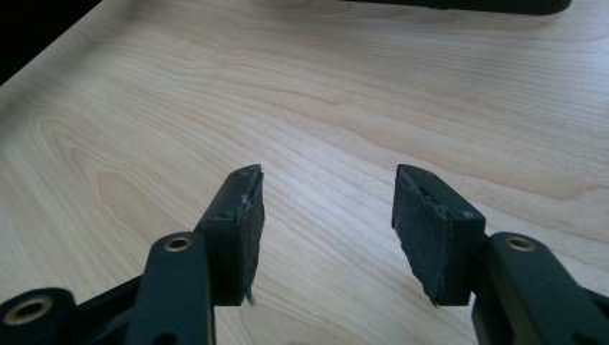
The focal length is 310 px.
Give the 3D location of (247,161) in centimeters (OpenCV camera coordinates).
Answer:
(-3.6, -0.7, 20.2)

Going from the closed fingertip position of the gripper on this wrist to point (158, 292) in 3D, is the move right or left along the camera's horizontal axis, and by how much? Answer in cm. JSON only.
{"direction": "left", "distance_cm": 3.5}

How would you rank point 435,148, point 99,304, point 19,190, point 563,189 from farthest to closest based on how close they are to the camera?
point 19,190
point 435,148
point 563,189
point 99,304

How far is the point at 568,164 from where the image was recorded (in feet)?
0.45

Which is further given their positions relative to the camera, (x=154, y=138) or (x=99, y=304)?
(x=154, y=138)

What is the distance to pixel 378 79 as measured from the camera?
20.2cm

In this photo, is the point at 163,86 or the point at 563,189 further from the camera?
the point at 163,86

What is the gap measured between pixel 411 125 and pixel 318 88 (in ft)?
0.24

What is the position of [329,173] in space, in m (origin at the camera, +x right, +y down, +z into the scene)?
(0.015, 0.001, 0.177)

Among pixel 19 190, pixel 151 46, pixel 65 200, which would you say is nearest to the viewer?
pixel 65 200

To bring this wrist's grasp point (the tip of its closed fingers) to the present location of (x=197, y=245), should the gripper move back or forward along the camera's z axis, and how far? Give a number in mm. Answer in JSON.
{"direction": "back", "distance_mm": 44}

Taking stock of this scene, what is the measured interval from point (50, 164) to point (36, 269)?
10.7 centimetres

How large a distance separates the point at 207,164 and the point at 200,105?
0.06m

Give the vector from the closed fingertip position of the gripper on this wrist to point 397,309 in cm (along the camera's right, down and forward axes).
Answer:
(3.0, 5.1, 1.8)

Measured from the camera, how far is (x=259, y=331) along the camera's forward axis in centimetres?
14.4

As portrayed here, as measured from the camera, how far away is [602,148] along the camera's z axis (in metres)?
0.14

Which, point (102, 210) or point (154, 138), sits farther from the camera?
point (154, 138)

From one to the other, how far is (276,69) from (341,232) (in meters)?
0.14

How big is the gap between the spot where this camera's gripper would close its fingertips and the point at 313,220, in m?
0.06

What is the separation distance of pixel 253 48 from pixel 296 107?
0.09 metres

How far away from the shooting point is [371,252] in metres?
0.15

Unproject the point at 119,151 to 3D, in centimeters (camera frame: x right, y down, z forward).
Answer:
(-15.0, -1.7, 25.4)

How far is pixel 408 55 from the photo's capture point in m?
0.20

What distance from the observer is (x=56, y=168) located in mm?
272

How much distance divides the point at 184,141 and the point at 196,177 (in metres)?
0.04

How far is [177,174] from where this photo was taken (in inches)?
8.54

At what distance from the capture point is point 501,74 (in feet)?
0.57
